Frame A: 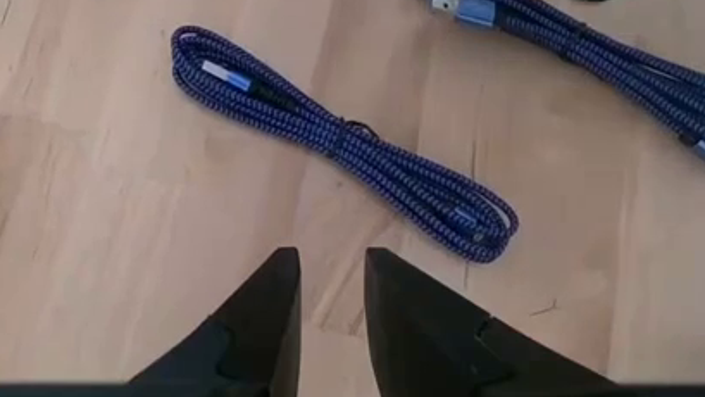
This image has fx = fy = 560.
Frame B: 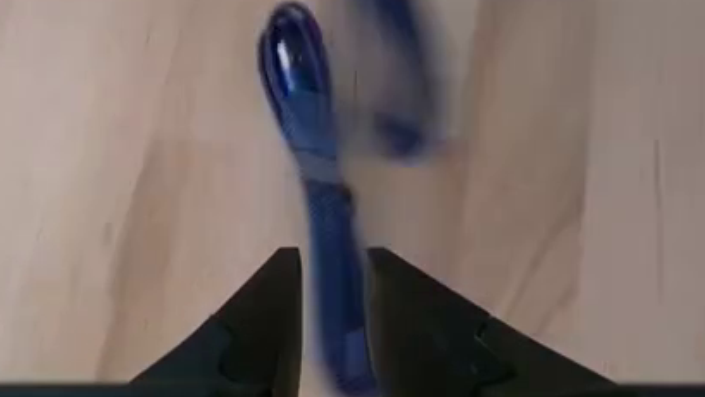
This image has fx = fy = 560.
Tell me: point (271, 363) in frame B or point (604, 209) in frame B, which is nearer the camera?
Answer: point (271, 363) in frame B
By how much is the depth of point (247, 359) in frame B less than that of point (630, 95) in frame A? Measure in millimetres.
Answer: 203
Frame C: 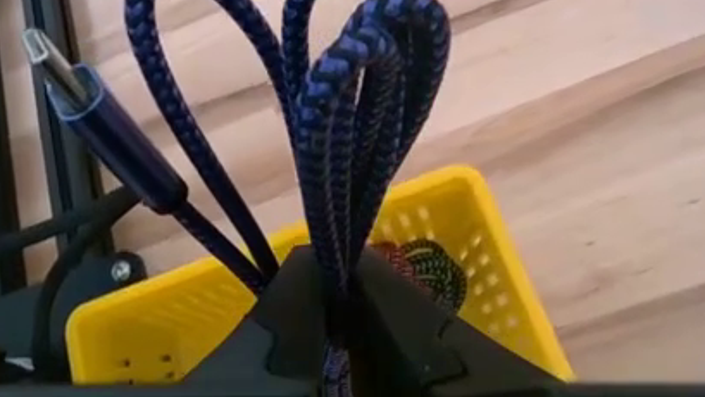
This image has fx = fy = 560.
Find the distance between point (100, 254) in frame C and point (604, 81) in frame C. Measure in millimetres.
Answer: 243
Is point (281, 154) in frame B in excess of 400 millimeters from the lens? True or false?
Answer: false
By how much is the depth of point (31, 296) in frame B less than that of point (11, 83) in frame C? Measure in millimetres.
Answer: 80
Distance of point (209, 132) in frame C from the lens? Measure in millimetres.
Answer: 283
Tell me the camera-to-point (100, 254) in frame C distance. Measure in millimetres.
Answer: 260
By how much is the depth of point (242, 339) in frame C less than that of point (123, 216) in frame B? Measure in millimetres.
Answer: 170
